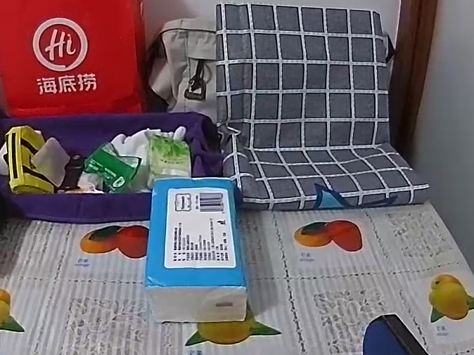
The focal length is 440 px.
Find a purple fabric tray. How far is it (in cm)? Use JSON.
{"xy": [80, 133], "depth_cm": 66.7}
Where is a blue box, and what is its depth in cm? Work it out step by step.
Pixel: (193, 260)
Endpoints: (147, 251), (239, 249)
Apparent span = √((239 - 147)² + (251 - 249)²) = 92 px
Actual span ≈ 8.6 cm
Depth = focal length × actual span / apparent span = 440 × 8.6 / 92 = 41.1 cm
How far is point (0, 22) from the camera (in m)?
0.580
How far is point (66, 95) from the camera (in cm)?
65.4
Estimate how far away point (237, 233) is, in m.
0.414
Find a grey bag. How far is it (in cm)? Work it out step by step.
Pixel: (181, 76)
Endpoints: (183, 18), (183, 111)
Apparent span = 111 - 18 = 93 px
Actual span ≈ 14.3 cm
Depth = focal length × actual span / apparent span = 440 × 14.3 / 93 = 67.7 cm
